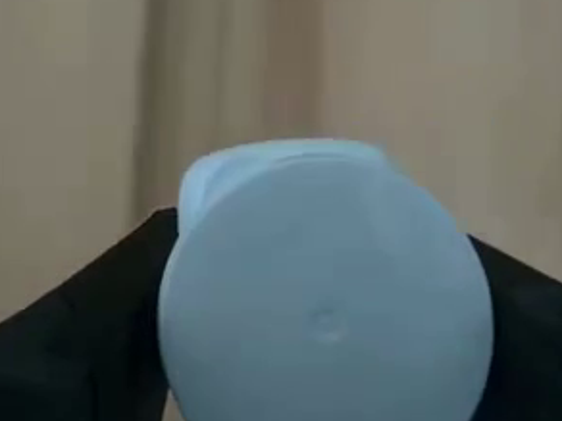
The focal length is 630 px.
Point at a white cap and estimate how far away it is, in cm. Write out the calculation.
Location: (328, 308)
Edge pixels: (160, 308), (489, 308)
Size in the image = 489 − 160 = 329 px
True size ≈ 3.8 cm
Depth = focal length × true size ÷ size in the image = 630 × 3.8 ÷ 329 = 7.3 cm
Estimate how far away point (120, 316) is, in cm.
6.9
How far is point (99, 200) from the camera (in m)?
0.251
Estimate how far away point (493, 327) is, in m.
0.075
